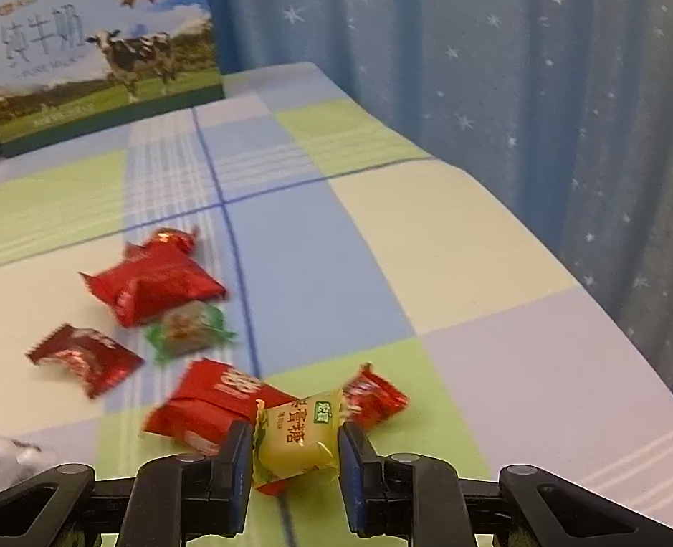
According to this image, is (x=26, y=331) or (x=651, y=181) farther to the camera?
(x=651, y=181)

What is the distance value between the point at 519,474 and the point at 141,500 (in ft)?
0.211

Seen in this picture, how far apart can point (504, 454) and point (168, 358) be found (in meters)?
0.159

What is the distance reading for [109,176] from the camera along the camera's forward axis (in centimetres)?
43.6

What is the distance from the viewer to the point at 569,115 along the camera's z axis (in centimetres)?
83.5

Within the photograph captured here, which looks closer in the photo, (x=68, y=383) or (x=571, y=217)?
(x=68, y=383)

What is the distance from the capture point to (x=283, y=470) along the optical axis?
138mm

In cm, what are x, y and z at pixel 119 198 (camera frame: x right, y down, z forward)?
(-16.8, -6.1, 39.4)

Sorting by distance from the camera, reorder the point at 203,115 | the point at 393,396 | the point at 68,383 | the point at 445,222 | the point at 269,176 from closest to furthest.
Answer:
the point at 393,396 < the point at 68,383 < the point at 445,222 < the point at 269,176 < the point at 203,115

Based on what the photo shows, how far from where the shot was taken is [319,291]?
0.929ft

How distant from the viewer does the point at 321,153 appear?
424mm

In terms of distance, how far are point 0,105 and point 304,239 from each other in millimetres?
430

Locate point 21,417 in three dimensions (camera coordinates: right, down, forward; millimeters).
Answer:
(-149, 68, 218)

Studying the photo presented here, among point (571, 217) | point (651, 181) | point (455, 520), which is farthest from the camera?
point (571, 217)

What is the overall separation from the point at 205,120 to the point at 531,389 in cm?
43.7

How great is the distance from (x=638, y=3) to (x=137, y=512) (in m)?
0.953

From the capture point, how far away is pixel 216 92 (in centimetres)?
57.7

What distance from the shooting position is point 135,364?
0.797ft

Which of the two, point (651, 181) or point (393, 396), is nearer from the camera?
point (393, 396)

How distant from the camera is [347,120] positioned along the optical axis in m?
0.482

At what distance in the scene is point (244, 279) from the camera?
296 millimetres

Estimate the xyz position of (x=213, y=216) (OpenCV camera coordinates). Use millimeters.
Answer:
(-83, -39, 356)

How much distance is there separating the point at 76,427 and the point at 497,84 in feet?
2.422
